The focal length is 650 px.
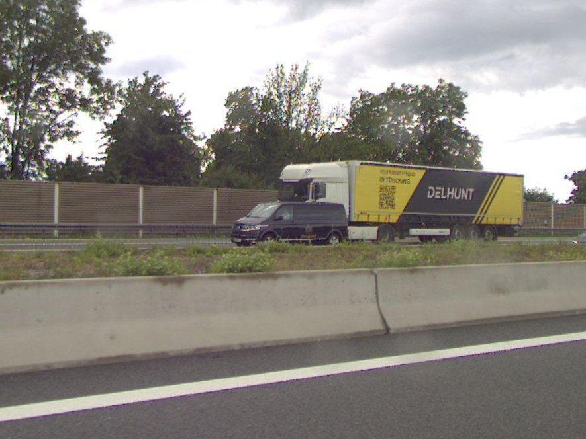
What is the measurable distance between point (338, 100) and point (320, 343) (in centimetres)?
4280

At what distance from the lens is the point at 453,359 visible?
7104mm

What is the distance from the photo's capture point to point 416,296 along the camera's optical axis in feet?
30.5

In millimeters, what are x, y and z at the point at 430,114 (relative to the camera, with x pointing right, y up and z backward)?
(11784, 8923, -59924)

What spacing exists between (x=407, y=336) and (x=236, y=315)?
7.37 feet

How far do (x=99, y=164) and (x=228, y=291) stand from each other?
111 ft

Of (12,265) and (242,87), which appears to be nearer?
(12,265)

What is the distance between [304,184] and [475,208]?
10781 mm

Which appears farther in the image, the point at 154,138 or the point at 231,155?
the point at 231,155

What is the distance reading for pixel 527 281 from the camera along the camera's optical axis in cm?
1098

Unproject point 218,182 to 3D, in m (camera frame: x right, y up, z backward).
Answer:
(-4.57, 2.14, -39.64)

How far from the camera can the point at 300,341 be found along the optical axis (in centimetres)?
766

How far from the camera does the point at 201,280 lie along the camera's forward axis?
7.14 m

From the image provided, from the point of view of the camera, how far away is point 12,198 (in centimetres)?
3158

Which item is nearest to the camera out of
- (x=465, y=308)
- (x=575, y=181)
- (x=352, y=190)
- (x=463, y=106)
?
(x=465, y=308)

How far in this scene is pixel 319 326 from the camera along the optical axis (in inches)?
316

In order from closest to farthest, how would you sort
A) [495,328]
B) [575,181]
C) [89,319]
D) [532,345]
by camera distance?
[89,319] → [532,345] → [495,328] → [575,181]

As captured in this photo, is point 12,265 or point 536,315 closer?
point 12,265

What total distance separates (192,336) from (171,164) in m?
35.8

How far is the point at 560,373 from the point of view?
6.72 meters

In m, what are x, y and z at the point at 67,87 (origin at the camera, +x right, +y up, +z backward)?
(-12.79, 7.23, -35.41)

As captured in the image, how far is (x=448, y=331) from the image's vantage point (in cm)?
875

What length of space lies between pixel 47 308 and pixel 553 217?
61456mm
